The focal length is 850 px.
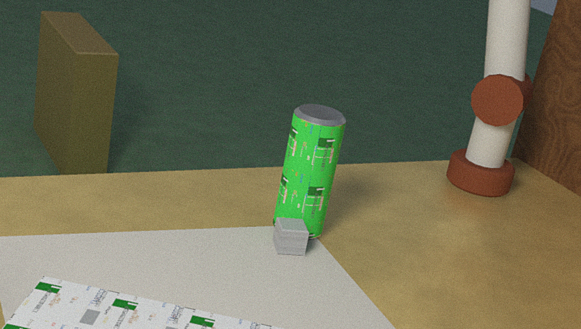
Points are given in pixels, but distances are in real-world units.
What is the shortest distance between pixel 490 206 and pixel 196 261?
42.5 centimetres

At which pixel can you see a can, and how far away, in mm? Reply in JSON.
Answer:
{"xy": [310, 166], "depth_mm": 844}

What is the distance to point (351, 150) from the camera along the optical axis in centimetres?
293.4

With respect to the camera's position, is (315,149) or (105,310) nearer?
(105,310)

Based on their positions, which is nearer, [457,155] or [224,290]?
[224,290]

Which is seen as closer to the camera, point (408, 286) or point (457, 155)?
point (408, 286)

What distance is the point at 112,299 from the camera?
2.162ft

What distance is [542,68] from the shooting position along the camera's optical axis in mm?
1199

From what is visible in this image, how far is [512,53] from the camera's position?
3.387ft

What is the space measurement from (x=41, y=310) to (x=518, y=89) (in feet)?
2.10

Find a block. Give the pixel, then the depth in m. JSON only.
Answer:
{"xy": [290, 236], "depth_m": 0.838}

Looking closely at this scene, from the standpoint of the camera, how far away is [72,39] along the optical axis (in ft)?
7.43

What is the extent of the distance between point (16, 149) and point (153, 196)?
1.67 metres

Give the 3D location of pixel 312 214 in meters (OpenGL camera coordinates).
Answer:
(0.023, -0.051, -0.867)

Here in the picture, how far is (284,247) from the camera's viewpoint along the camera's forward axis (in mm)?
841

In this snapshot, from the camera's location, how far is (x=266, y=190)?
0.98 m

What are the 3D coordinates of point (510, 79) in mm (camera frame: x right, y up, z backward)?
(266, 102, -1029)

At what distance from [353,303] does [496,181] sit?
0.37 meters

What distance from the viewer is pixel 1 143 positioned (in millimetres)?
2469
